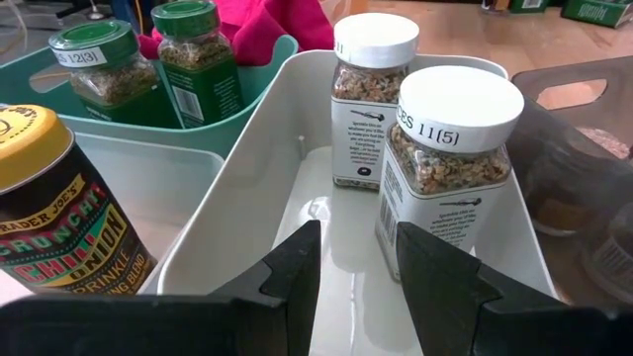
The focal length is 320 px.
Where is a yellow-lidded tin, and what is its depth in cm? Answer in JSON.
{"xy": [73, 251], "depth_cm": 13.6}
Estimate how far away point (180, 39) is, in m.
0.224
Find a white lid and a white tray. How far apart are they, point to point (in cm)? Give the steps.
White lid: pixel (374, 36), depth ≈ 16.7 cm
White tray: pixel (273, 191), depth ≈ 20.8 cm
Gap across the image ≈ 10.1 cm
Depth gap = 20.8 - 16.7 = 4.1 cm
Distance = sqrt(gap across the image^2 + depth gap^2) = sqrt(10.1^2 + 4.1^2) = 10.9 cm
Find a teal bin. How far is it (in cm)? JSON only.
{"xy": [214, 137], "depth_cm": 17.3}
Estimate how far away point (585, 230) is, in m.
0.190
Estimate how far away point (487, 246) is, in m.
0.180
